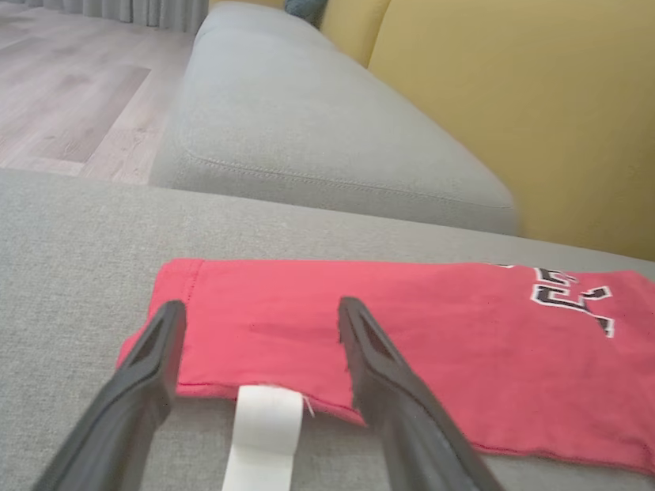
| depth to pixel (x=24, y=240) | 21.6 centimeters |
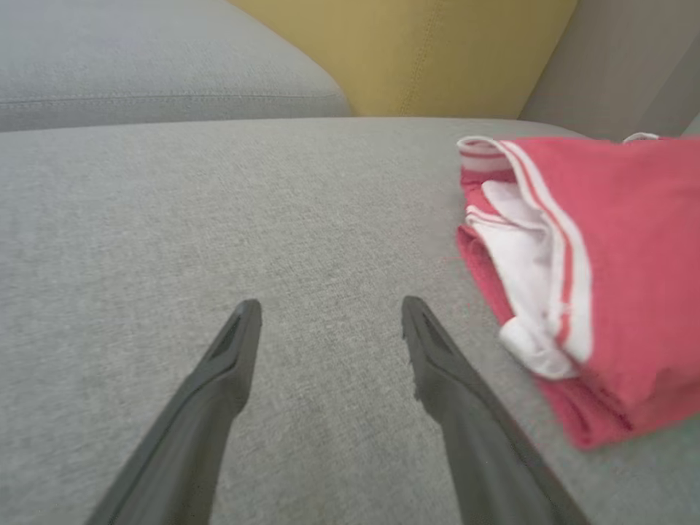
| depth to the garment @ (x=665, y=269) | 15.3 centimeters |
